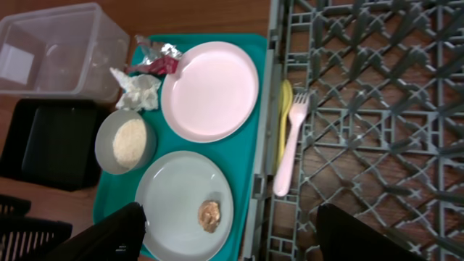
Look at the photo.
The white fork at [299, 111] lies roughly twenty-seven centimetres from the fingertips.
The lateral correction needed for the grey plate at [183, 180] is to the left.
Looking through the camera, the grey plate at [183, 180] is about forty-one centimetres away.
